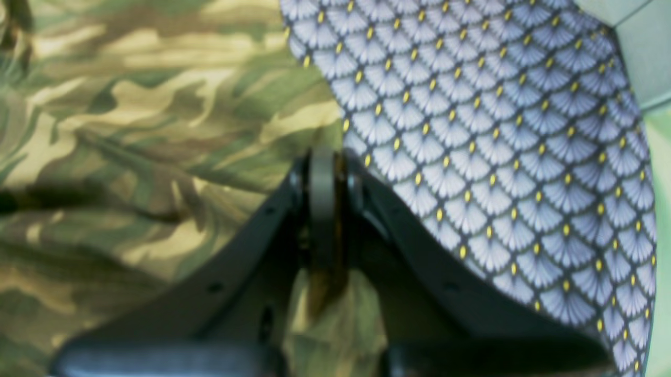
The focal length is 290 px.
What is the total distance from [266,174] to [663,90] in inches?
13.10

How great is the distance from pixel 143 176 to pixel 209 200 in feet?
0.12

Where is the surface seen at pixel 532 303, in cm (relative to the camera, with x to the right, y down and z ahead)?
(12.9, 7.6, 18.8)

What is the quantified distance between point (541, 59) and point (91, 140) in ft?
1.06

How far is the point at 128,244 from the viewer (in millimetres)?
144

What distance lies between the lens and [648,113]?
0.25 meters

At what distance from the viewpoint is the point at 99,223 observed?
0.15 meters

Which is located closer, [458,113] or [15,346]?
[15,346]

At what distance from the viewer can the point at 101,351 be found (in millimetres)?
39

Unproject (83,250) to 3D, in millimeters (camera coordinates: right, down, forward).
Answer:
(-126, 31, 141)

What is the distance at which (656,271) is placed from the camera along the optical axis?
0.21 m

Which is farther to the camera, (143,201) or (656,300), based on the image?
(656,300)

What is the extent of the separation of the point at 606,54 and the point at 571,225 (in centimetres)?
16.3

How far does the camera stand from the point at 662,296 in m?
0.21

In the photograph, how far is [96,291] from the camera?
139 mm

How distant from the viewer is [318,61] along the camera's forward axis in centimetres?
19.3

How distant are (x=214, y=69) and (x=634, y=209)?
313 millimetres

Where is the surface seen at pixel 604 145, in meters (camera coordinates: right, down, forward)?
(0.208, -0.033, 0.220)

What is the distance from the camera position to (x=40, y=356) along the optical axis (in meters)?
0.13

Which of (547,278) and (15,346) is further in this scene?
(547,278)

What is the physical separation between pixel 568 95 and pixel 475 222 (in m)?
0.14
